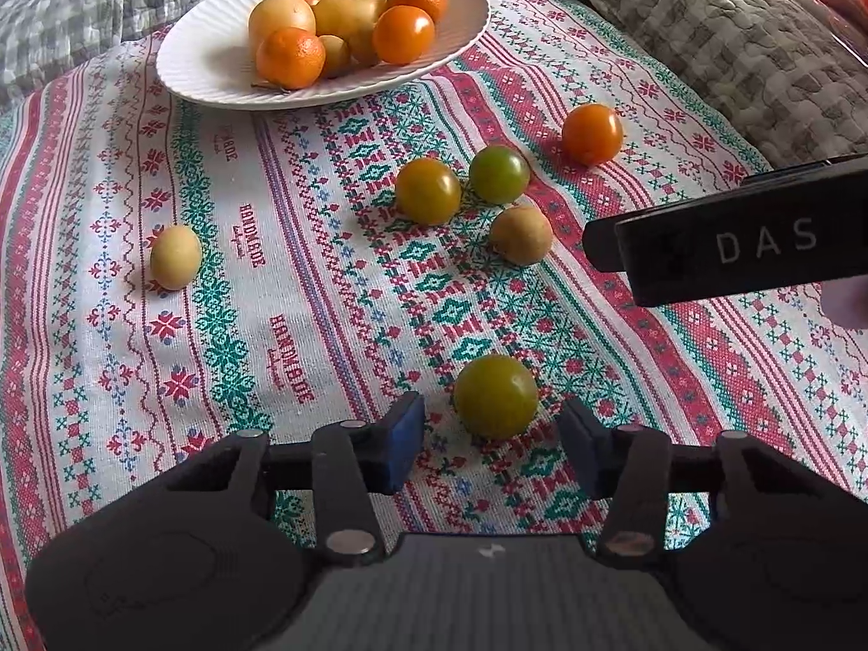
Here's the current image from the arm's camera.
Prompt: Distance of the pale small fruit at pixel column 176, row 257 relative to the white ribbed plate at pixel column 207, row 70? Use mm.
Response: 133mm

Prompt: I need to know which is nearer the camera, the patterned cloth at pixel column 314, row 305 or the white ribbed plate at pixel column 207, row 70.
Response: the patterned cloth

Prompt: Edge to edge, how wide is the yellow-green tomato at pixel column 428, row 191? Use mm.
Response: 30mm

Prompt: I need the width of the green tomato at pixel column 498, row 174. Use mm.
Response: 29mm

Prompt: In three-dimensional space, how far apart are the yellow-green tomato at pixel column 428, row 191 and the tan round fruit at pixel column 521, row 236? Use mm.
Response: 45mm

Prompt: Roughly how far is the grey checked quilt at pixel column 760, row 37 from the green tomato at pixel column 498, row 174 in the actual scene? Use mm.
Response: 250mm

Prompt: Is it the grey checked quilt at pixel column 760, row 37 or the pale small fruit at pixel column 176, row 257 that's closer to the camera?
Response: the pale small fruit

